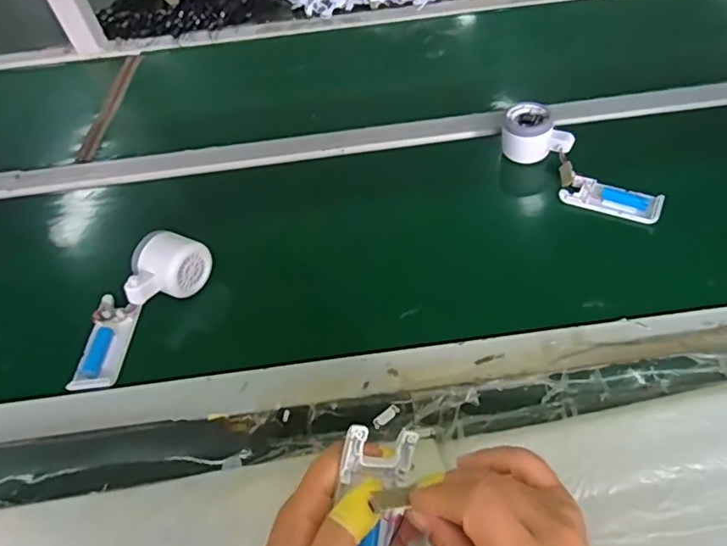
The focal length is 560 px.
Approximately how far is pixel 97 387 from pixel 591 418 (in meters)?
0.430

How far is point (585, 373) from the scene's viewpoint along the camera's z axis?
0.462 metres

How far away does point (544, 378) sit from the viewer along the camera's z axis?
0.467 meters

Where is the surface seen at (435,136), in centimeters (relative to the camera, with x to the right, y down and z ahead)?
(9.6, -18.0, 71.0)

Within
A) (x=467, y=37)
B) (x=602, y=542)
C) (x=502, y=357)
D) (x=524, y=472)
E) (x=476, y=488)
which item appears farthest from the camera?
(x=467, y=37)

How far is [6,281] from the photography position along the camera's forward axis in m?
0.719

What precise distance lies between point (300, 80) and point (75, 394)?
1.736 feet

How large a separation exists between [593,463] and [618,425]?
4.0cm

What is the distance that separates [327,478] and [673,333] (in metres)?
0.335

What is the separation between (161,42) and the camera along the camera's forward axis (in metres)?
0.950

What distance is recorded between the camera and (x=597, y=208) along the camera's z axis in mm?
578

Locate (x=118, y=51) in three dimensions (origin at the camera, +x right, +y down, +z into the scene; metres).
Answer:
(-0.409, -0.375, 0.955)

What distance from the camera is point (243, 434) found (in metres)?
0.480

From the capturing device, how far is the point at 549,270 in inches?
32.26

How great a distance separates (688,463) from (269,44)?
0.829 m

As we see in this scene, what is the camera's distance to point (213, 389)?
51.2cm

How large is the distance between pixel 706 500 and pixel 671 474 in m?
0.026

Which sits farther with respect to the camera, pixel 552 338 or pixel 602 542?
pixel 552 338

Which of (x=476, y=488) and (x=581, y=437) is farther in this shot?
(x=581, y=437)

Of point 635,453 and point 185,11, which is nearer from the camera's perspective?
point 635,453

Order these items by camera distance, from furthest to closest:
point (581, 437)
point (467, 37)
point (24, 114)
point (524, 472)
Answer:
1. point (24, 114)
2. point (467, 37)
3. point (581, 437)
4. point (524, 472)

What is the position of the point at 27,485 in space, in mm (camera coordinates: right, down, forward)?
(-263, 166, 483)

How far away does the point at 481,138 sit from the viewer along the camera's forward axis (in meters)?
0.692
